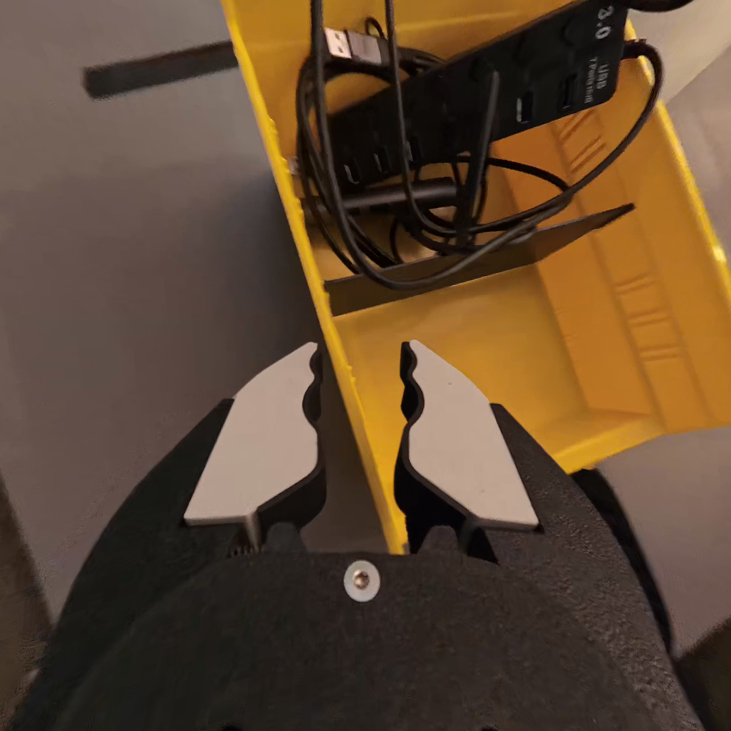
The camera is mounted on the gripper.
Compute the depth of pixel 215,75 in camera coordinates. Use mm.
242 millimeters

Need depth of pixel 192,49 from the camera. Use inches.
9.5 inches

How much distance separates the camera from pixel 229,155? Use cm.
23.7 centimeters

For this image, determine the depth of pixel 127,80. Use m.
0.232 meters

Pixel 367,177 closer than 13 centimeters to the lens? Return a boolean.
False

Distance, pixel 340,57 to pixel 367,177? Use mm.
61 millimeters

